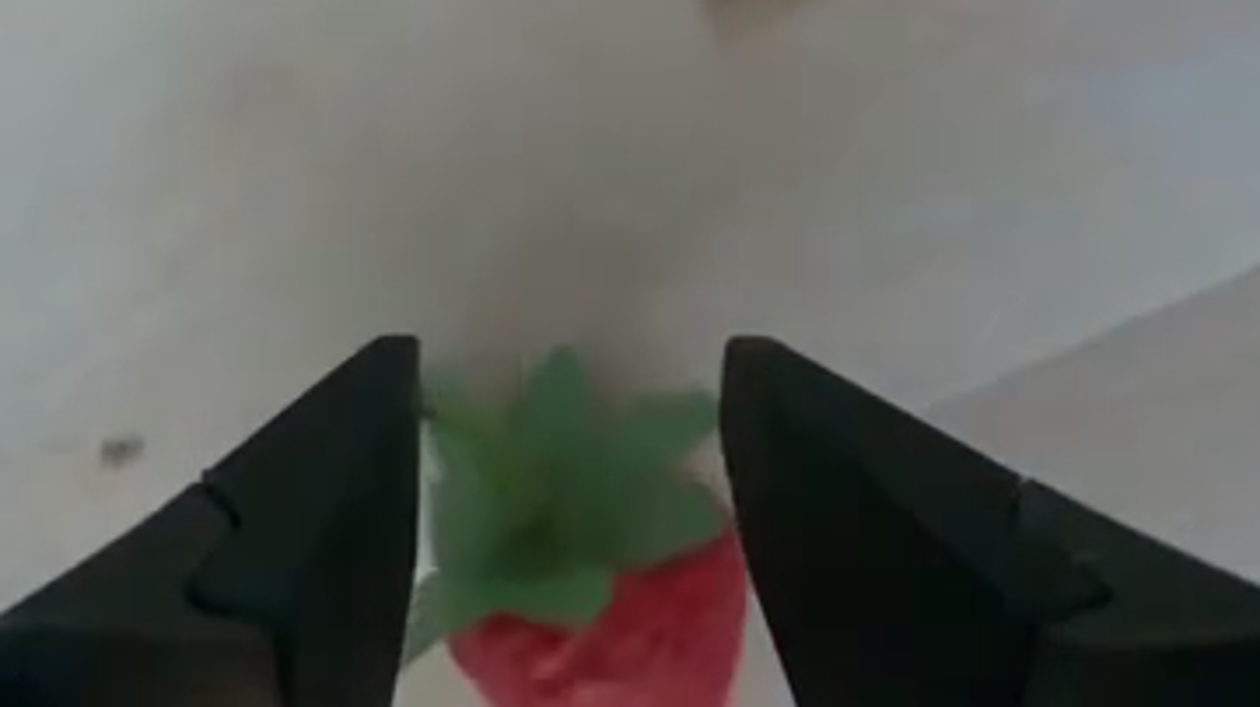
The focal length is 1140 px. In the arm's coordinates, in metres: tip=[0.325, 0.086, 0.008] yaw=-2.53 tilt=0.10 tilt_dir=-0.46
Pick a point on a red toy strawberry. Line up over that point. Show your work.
Red toy strawberry: pixel (596, 631)
Where the gripper would land: (573, 334)
Offset right in the picture: about 0.003 m
Offset up in the picture: about -0.029 m
Picture right, in the arm's axes = (cos(yaw), sin(yaw)) = (cos(-2.53), sin(-2.53)) = (-0.819, -0.574)
Picture up, in the arm's axes = (-sin(yaw), cos(yaw)) = (0.574, -0.819)
Move = offset right * picture right + offset up * picture up = 0.003 * (-0.819, -0.574) + (-0.029) * (0.574, -0.819) = (-0.019, 0.022) m
New position = tip + move = (0.325, 0.086) + (-0.019, 0.022) = (0.306, 0.108) m
Length of the move = sqrt((-0.019)^2 + 0.022^2) = 0.029 m
Lined up before moving (within 0.02 m)? 0.029 >= 0.02, so no
